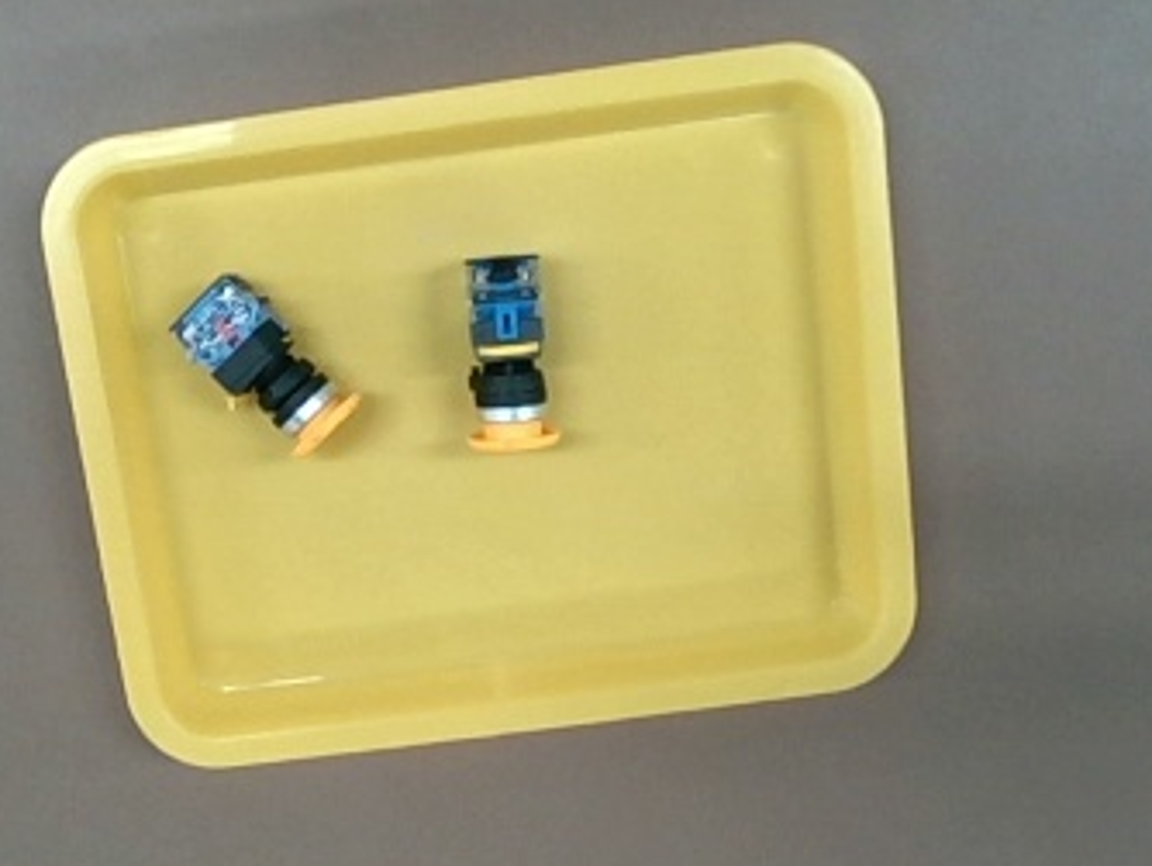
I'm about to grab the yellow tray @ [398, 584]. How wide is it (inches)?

13.1 inches

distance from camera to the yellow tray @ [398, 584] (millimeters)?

580 millimeters

